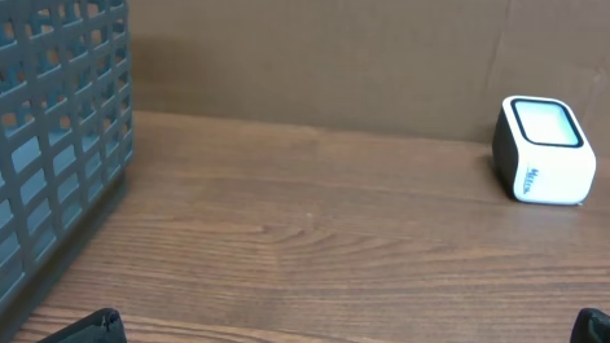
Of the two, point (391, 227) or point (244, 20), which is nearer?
point (391, 227)

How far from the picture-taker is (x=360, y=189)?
18.70 inches

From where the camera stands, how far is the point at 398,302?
0.326 m

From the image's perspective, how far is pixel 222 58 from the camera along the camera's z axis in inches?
24.11

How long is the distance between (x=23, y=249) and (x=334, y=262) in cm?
22.4

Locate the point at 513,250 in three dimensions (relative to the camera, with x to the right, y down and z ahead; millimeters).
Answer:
(202, 76, 388)

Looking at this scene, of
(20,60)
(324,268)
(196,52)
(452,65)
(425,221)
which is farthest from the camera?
(196,52)

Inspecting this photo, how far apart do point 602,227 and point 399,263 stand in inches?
9.70

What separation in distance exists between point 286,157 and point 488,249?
0.872 feet

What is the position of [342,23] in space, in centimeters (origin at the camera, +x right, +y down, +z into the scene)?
(5.1, -19.6, 56.3)

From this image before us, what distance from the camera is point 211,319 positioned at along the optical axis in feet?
1.012

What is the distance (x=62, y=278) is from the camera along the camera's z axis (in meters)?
0.339

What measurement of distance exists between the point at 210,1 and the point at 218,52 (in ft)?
0.217

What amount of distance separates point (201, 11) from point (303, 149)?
0.769 feet

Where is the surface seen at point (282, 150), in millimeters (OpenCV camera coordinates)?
(-27, -27, 553)

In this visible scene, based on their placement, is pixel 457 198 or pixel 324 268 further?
pixel 457 198

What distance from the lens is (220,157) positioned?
0.531 metres

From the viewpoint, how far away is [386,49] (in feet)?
1.866

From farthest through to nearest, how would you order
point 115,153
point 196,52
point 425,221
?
point 196,52 → point 425,221 → point 115,153

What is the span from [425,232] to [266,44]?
0.345 m

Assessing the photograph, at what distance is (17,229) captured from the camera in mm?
269

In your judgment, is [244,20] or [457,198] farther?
[244,20]

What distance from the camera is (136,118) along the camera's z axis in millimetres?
624
